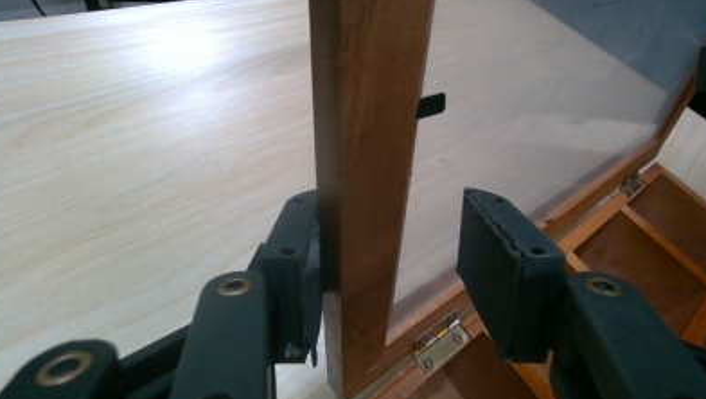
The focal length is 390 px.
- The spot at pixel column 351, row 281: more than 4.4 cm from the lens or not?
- yes
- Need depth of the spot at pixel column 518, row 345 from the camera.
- 7.2 cm
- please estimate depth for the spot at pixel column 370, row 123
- 6.9 cm
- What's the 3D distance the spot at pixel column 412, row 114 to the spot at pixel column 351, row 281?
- 3.9 cm
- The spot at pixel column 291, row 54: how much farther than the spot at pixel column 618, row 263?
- 8.6 cm
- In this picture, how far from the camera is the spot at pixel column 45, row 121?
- 22.5 cm
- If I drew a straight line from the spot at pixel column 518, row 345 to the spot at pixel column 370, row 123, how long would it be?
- 4.9 cm
